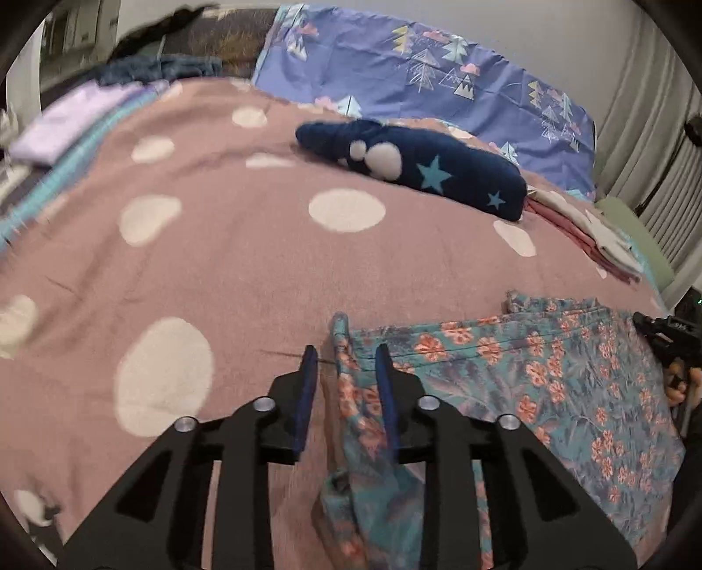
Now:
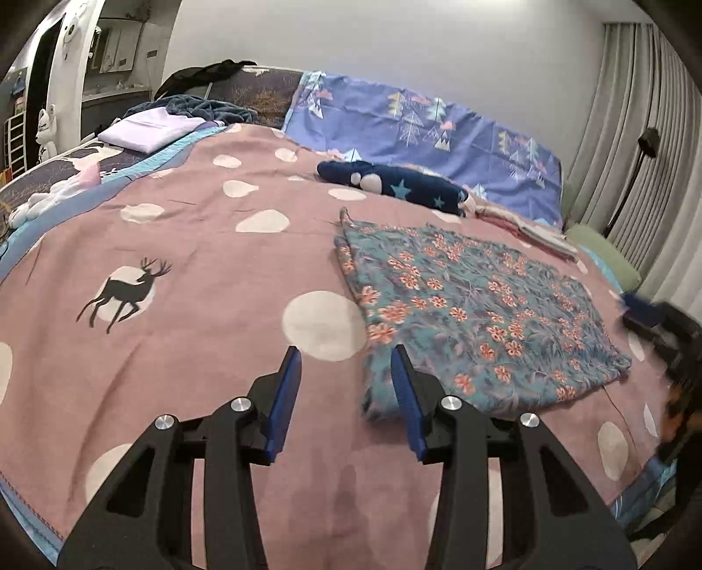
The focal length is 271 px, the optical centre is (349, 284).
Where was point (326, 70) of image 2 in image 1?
[309, 4]
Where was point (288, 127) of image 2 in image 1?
[260, 75]
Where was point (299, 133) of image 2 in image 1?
[274, 81]
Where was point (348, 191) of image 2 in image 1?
[351, 197]
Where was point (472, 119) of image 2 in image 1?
[498, 63]
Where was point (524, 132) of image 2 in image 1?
[555, 84]
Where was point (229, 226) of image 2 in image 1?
[106, 383]
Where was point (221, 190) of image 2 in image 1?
[117, 231]
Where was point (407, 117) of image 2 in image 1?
[419, 56]
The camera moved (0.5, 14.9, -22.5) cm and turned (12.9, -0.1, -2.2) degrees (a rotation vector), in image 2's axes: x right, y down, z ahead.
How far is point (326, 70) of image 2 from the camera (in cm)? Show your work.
Match in image 1: (309, 4)
Lens distortion: too large to triangulate
Depth ≈ 105.5 cm
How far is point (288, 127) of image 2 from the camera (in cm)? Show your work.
Match in image 1: (260, 75)
Lens distortion: too large to triangulate
Depth ≈ 97.3 cm
